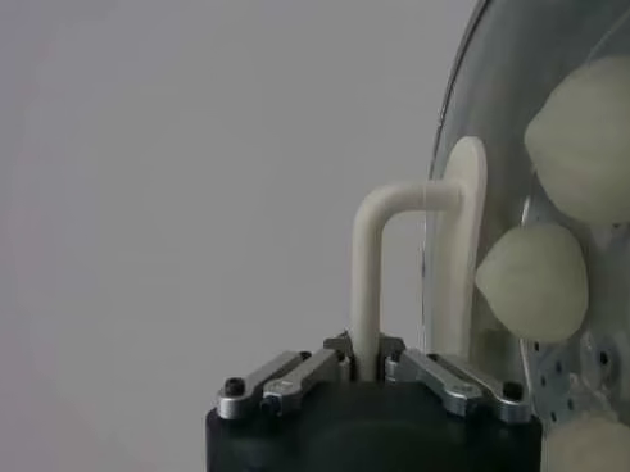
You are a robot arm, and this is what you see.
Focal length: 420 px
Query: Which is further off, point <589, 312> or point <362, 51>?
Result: Point <362, 51>.
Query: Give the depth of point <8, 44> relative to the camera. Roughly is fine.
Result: 53cm.
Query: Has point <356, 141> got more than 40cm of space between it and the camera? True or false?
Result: True.
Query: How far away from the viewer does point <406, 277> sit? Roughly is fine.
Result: 54cm.
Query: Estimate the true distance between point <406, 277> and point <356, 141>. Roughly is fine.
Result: 18cm.
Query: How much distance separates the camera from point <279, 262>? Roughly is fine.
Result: 55cm.
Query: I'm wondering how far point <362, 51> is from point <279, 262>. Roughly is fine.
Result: 28cm.
